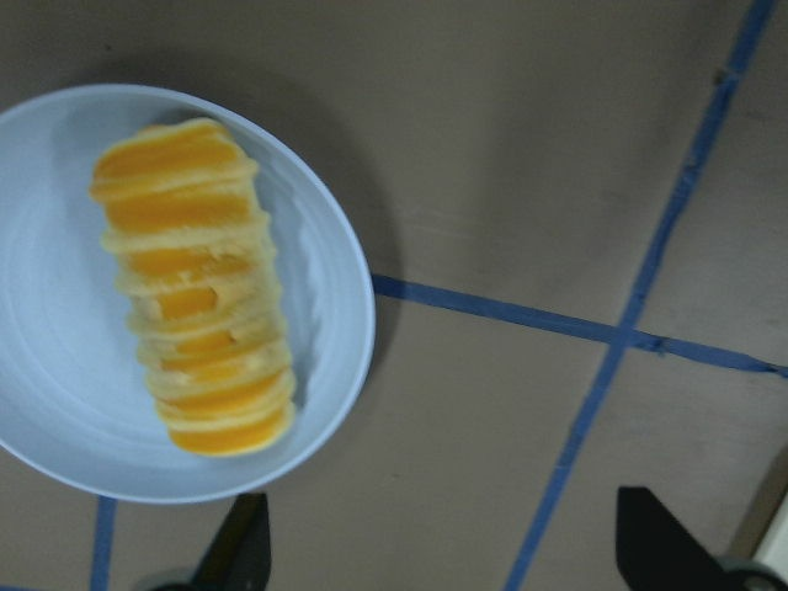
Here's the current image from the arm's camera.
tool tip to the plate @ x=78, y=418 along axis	126mm
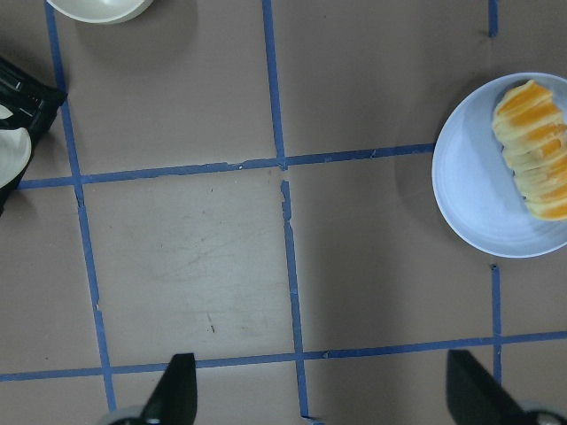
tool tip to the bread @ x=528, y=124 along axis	274mm
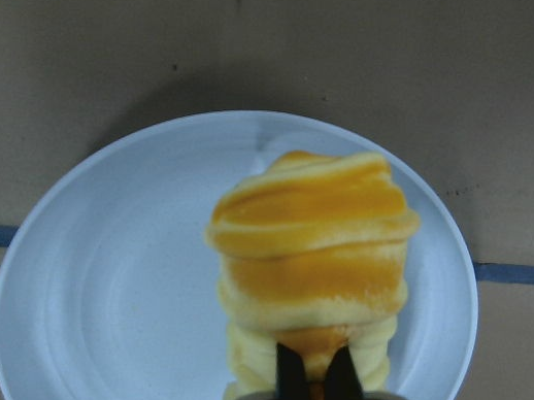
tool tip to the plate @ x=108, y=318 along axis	53mm
